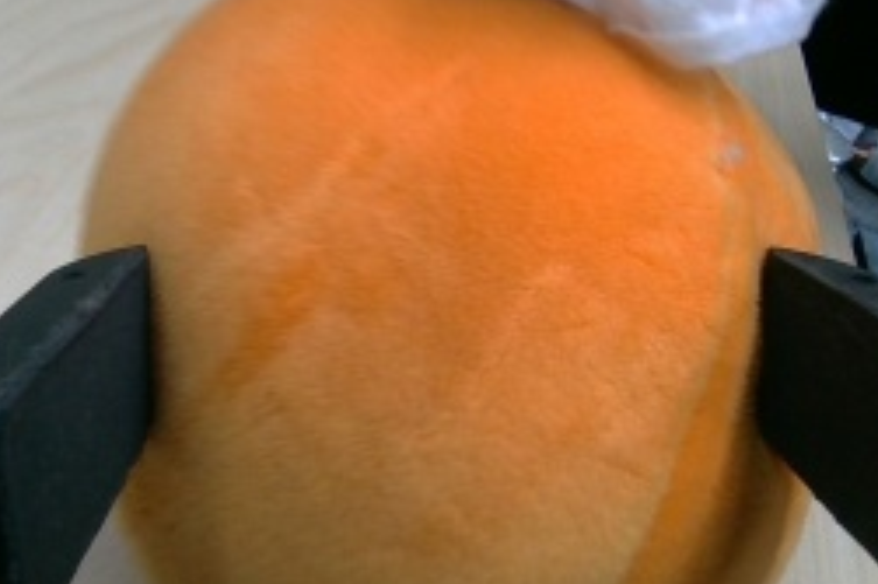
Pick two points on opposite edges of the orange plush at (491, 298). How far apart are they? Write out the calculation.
True size ~ 7.1 cm
Edge pixels: (159, 298), (757, 298)
Size in pixels = 757 - 159 = 598 px
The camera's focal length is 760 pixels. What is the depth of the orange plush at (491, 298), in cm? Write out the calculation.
Distance = focal length * true size / size in pixels = 760 * 7.1 / 598 = 9.0 cm
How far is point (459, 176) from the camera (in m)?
0.093
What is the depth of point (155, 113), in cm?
9.7
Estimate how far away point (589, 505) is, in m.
0.089
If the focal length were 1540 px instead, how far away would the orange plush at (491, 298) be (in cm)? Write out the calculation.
Distance = focal length * true size / size in pixels = 1540 * 7.1 / 598 = 18.3 cm
